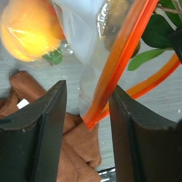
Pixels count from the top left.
how much left or right till im lined up with the zipper seen at (139, 17)
Roughly is fine. Tell me briefly.
About 3 cm right, I think.
Range to the zipper seen at (139, 17)? Roughly is fine. Tell me briefly.
The camera is 11 cm from the zipper seen at (139, 17).
